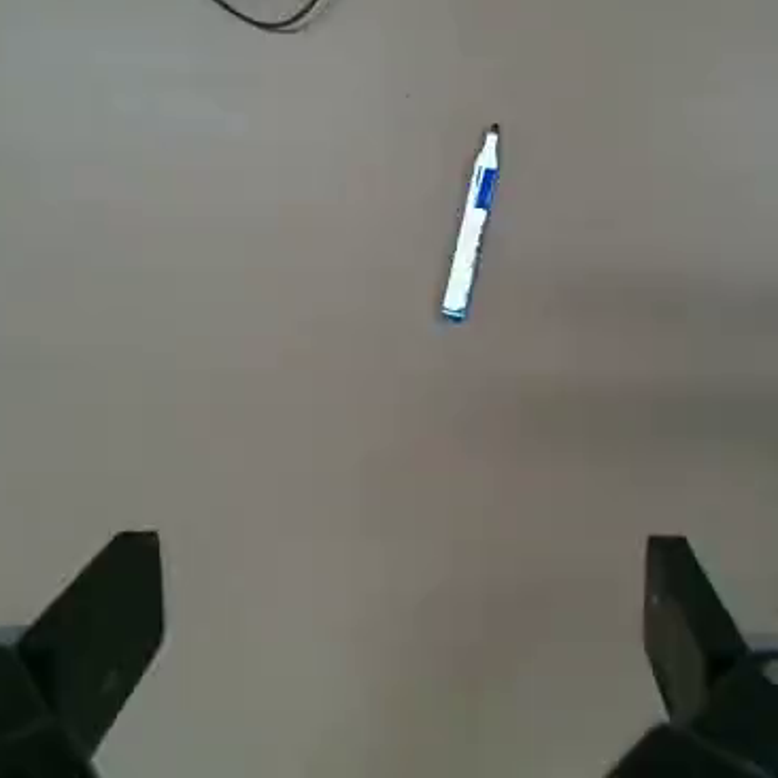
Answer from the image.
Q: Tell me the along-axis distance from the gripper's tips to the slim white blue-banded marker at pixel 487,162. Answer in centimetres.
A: The along-axis distance from the fingertips to the slim white blue-banded marker at pixel 487,162 works out to 41.1 centimetres.
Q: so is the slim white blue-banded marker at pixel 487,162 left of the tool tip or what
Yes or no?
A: No
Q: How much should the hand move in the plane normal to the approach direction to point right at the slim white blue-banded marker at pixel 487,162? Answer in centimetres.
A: Aligning the claw with the slim white blue-banded marker at pixel 487,162 in gripper coordinates takes 2.5 centimetres to the right and 7.8 centimetres up.
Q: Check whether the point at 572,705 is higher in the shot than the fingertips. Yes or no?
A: No.
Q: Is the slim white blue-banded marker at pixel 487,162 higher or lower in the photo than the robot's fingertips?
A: In the photo, the slim white blue-banded marker at pixel 487,162 appears higher than the robot's fingertips.
